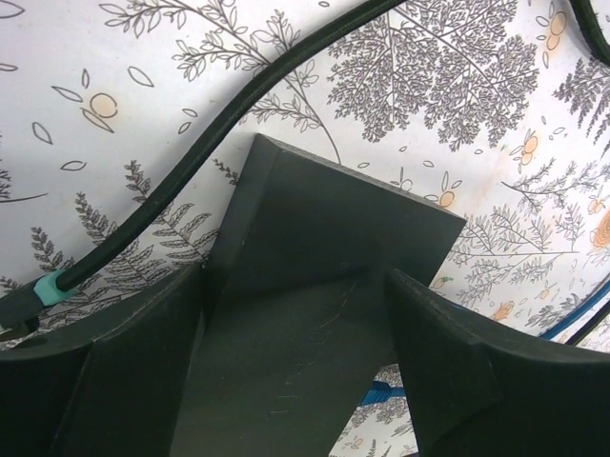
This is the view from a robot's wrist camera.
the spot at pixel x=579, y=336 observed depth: 0.359 m
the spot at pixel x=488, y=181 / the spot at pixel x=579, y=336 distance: 0.263 m
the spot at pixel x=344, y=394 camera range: 0.185 m
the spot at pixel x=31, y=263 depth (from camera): 0.125 m
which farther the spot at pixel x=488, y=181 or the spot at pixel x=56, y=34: the spot at pixel x=488, y=181
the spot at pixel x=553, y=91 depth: 0.195 m
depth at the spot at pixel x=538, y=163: 0.217 m
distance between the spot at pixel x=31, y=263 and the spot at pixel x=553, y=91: 0.251 m
